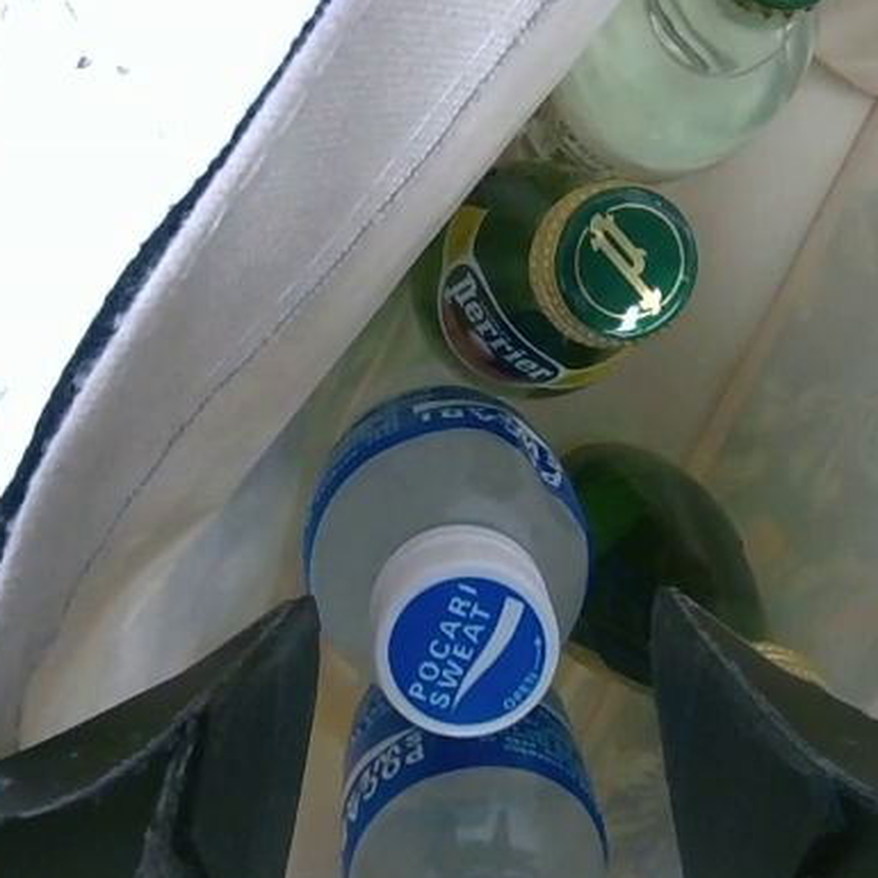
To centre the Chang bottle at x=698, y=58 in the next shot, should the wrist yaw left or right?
Right.
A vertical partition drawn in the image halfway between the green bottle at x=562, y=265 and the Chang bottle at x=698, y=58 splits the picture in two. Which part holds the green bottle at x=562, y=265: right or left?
Left.
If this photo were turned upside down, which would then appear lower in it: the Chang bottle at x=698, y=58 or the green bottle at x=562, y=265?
The Chang bottle.
